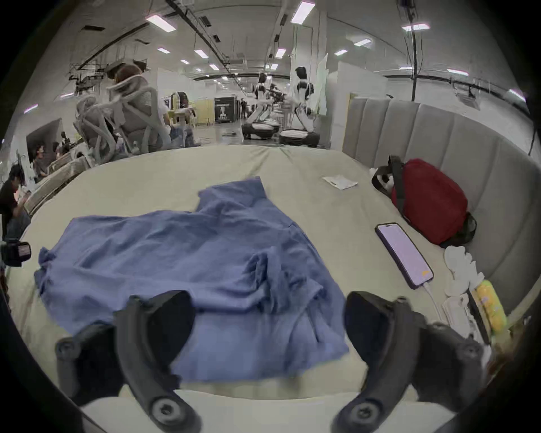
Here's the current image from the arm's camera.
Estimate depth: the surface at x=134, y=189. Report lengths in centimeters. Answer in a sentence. The depth of the surface at x=134, y=189 is 38.6 cm.
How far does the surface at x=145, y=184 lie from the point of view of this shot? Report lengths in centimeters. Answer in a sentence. The camera sees the surface at x=145, y=184 at a depth of 41.0 cm.
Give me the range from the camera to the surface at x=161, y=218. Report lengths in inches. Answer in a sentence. From the lens, the surface at x=161, y=218 is about 10.0 in away.
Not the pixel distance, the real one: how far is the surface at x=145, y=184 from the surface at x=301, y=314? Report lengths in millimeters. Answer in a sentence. The distance separating the surface at x=145, y=184 and the surface at x=301, y=314 is roughly 552 mm.
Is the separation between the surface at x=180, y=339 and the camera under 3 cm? No.
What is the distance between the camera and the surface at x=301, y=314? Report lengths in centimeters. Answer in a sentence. From where the picture was taken, the surface at x=301, y=314 is about 15.1 cm away.
